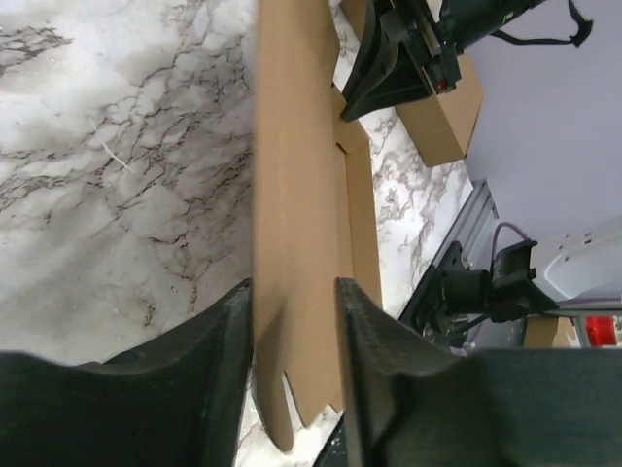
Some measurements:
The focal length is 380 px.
Roughly how far is point (155, 114) from point (495, 102) in the actual scene in m? Answer in a sentence.

From point (155, 114) to point (495, 102) it is 0.607 m.

Is it the case that point (539, 19) lies farther from the camera than point (495, 102)?

No.

If I'm looking through this camera, how far away is point (182, 352) in m? Answer in a sentence.

The distance from the camera to point (182, 352) is 0.077 m.

Please tell me the depth of point (446, 265) as seen from the camera. [m] Answer in a sentence.

From the look of it, point (446, 265) is 0.576 m from the camera.

At what distance from the camera does point (155, 114) appear in m? Answer in a sentence.

Measured from the camera, point (155, 114) is 0.274 m away.

